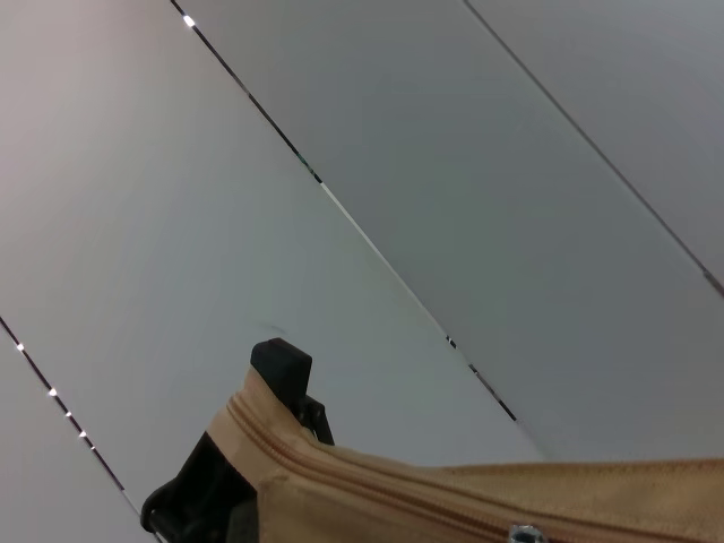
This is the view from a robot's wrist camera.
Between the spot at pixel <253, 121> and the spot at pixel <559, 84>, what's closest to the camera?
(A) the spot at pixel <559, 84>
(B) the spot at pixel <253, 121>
(A)
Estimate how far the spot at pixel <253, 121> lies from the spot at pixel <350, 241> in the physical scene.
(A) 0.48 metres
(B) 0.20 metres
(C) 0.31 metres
(B)
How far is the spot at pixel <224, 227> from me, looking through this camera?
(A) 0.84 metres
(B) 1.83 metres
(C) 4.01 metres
(A)
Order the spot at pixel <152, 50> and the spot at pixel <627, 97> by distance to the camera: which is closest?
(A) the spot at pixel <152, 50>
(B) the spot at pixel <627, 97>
(B)
